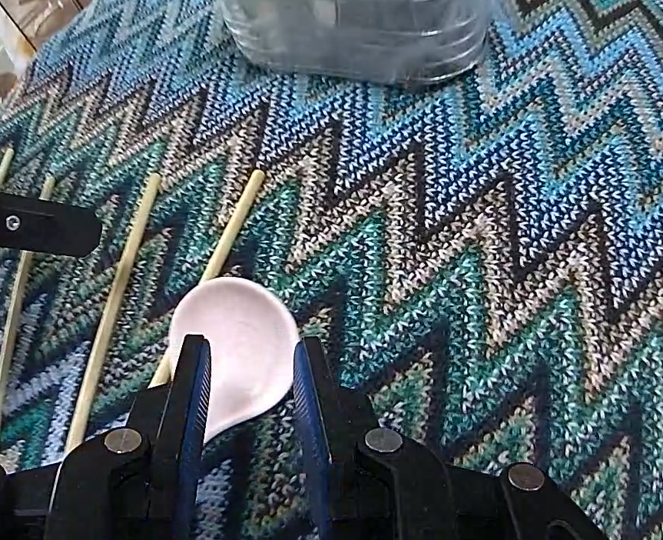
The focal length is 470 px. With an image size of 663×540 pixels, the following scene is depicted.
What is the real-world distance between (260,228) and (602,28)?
0.712 ft

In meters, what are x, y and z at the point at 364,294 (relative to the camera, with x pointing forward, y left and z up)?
(0.179, -0.013, -0.009)

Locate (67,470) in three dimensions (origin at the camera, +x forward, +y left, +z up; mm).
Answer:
(64, 41, -34)

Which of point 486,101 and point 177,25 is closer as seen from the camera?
point 486,101

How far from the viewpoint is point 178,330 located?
6.45 inches

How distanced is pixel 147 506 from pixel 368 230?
0.142m

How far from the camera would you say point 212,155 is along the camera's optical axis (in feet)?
0.727

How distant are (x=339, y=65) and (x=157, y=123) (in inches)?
4.15

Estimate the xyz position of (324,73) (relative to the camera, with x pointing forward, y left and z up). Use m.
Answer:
(0.225, 0.001, 0.099)

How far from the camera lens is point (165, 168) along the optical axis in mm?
225

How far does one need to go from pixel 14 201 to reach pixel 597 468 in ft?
0.708

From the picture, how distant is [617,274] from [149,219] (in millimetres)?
207

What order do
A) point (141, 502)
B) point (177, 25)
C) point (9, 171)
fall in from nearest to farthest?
1. point (141, 502)
2. point (9, 171)
3. point (177, 25)

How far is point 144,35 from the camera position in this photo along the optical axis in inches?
11.10

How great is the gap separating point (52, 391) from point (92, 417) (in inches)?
1.07

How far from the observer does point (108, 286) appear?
0.201 m

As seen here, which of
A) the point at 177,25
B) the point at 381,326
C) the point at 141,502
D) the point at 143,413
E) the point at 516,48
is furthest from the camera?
the point at 177,25

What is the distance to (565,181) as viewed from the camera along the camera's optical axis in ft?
0.592

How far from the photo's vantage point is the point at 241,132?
22.4 cm

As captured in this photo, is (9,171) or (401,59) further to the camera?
(9,171)

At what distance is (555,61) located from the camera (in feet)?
0.676

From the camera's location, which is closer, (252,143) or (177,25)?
(252,143)

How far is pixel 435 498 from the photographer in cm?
7.0
